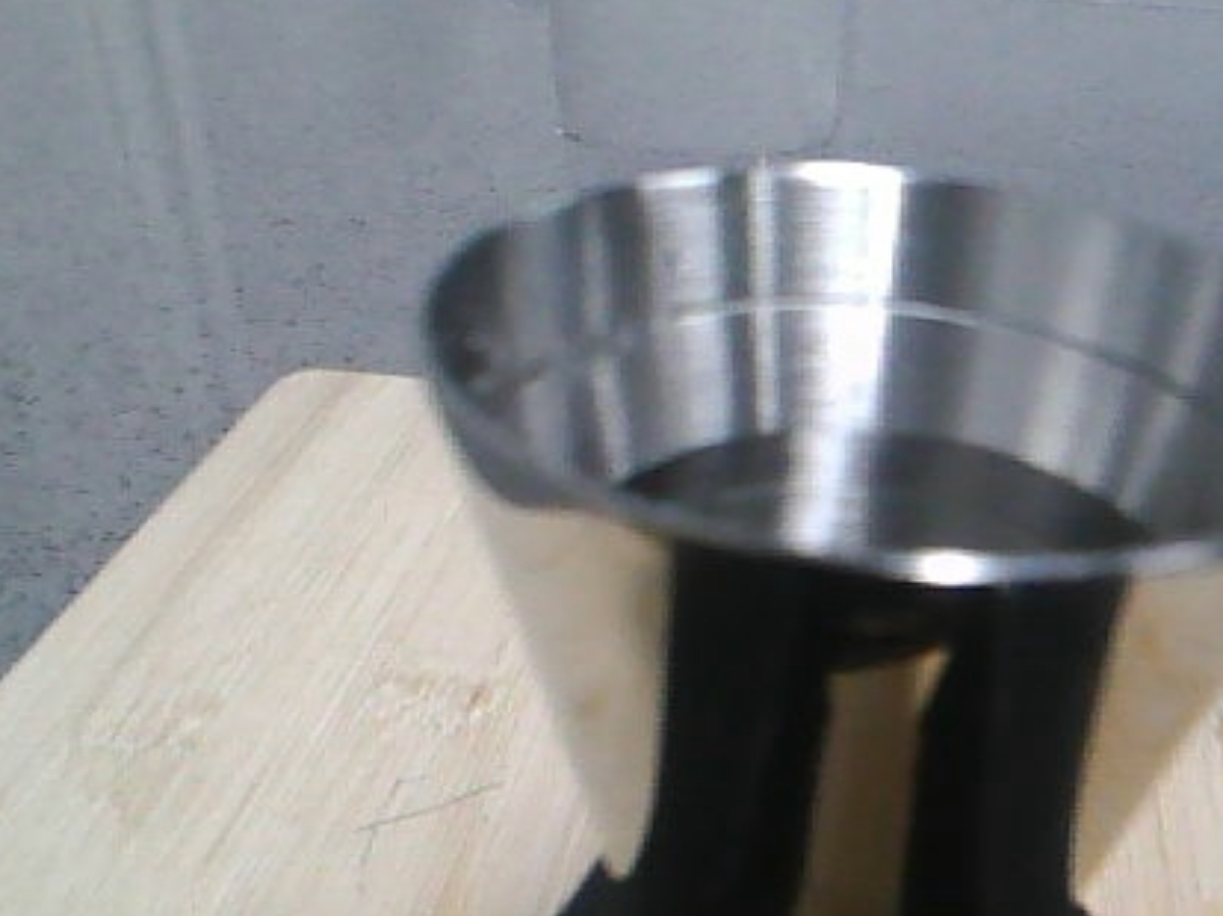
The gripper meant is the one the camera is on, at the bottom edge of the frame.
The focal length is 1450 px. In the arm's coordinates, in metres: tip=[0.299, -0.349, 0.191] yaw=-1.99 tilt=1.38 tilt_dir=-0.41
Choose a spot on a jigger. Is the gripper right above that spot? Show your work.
Jigger: pixel (884, 474)
Going straight down, the gripper lands at: (817, 901)
Error right in the picture: about 0.005 m
Error up in the picture: about 0.001 m
Picture right, in the arm's axes = (cos(yaw), sin(yaw)) = (cos(-1.99), sin(-1.99)) = (-0.407, -0.913)
Picture up, in the arm's axes = (-sin(yaw), cos(yaw)) = (0.913, -0.407)
Move = error right * picture right + error up * picture up = 0.005 * (-0.407, -0.913) + 0.001 * (0.913, -0.407) = (-0.001, -0.005) m
Target = tip + move = (0.299, -0.349) + (-0.001, -0.005) = (0.298, -0.354) m
Distance to move = sqrt((-0.001)^2 + (-0.005)^2) = 0.005 m
Lined up (within 0.02 m)? 0.005 < 0.02, so yes
